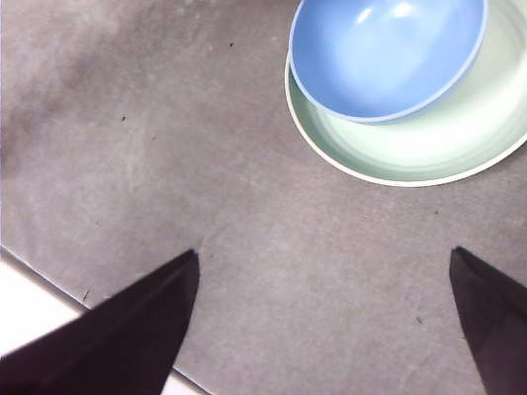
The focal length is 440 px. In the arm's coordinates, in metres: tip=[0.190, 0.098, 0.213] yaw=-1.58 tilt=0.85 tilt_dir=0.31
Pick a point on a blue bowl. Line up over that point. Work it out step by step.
Blue bowl: at (379, 48)
Spot straight below the gripper: (421, 319)
Error right in the picture: about -0.015 m
Error up in the picture: about 0.205 m
Picture right, in the arm's axes = (cos(yaw), sin(yaw)) = (cos(-1.58), sin(-1.58)) = (-0.009, -1.000)
Picture up, in the arm's axes = (-sin(yaw), cos(yaw)) = (1.000, -0.009)
Move = error right * picture right + error up * picture up = -0.015 * (-0.009, -1.000) + 0.205 * (1.000, -0.009) = (0.205, 0.013) m
Goal = tip + move = (0.190, 0.098) + (0.205, 0.013) = (0.395, 0.111) m
Length of the move = sqrt(0.205^2 + 0.013^2) = 0.205 m
Lined up before moving (within 0.02 m)? 0.205 >= 0.02, so no
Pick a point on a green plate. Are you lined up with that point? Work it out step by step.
Green plate: at (497, 105)
Spot straight below the gripper: (421, 319)
Error right in the picture: about 0.066 m
Error up in the picture: about 0.143 m
Picture right, in the arm's axes = (cos(yaw), sin(yaw)) = (cos(-1.58), sin(-1.58)) = (-0.009, -1.000)
Picture up, in the arm's axes = (-sin(yaw), cos(yaw)) = (1.000, -0.009)
Move = error right * picture right + error up * picture up = 0.066 * (-0.009, -1.000) + 0.143 * (1.000, -0.009) = (0.142, -0.067) m
Goal = tip + move = (0.190, 0.098) + (0.142, -0.067) = (0.332, 0.031) m
Length of the move = sqrt(0.142^2 + (-0.067)^2) = 0.157 m
Lined up (within 0.02 m)? 0.157 >= 0.02, so no
